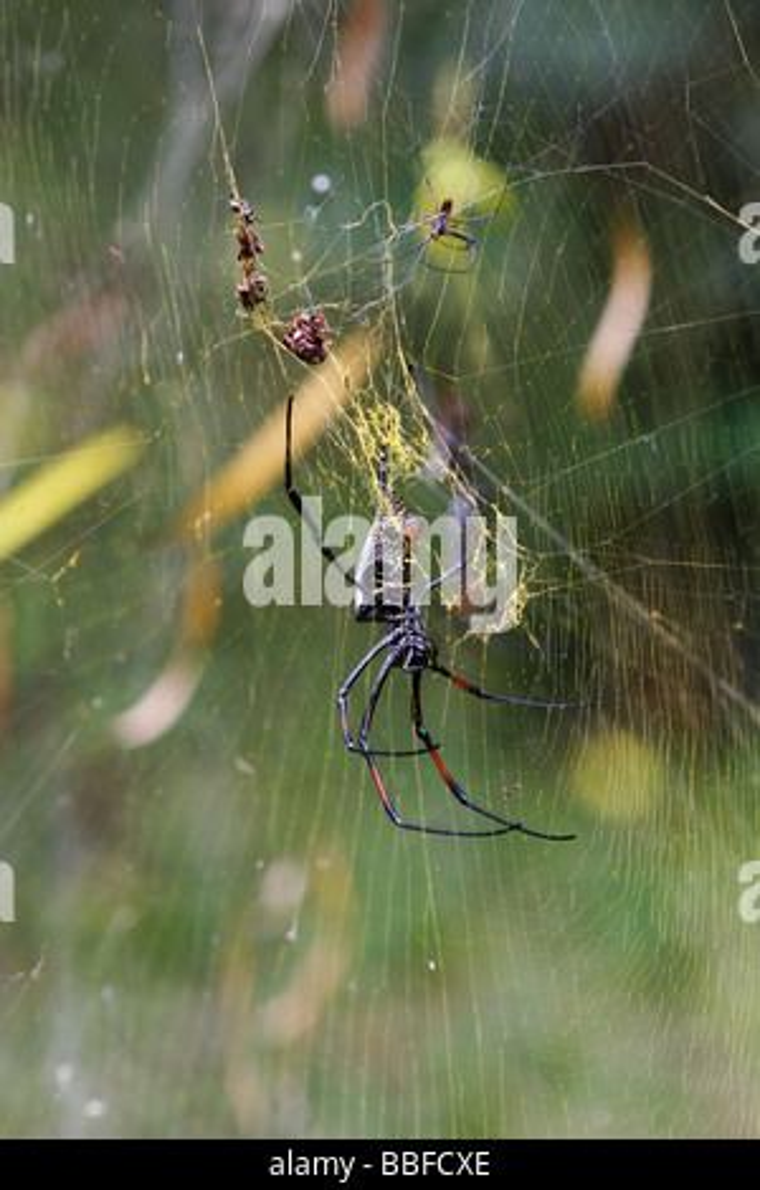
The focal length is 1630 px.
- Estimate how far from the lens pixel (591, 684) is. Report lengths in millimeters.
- About 311 mm
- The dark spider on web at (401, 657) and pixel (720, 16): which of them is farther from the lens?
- Pixel (720, 16)
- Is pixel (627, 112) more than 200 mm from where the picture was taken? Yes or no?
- Yes
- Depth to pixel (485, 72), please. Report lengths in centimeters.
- About 31.3 cm
